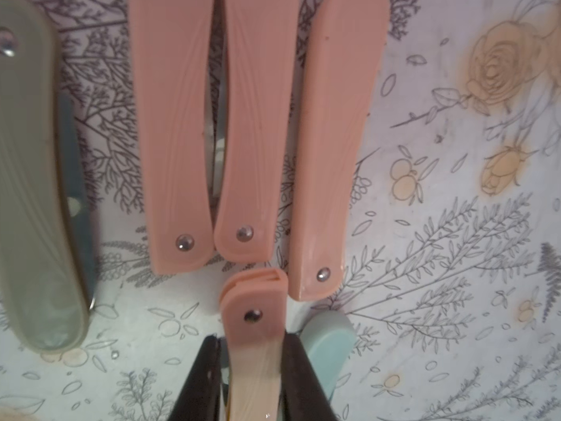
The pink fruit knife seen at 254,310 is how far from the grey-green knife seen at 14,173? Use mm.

about 79 mm

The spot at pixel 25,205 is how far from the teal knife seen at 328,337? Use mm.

about 114 mm

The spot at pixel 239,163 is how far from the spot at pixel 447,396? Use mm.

about 172 mm

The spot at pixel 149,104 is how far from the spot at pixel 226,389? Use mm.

about 90 mm

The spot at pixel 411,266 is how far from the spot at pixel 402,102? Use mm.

about 66 mm

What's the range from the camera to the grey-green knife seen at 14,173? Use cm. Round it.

about 7 cm

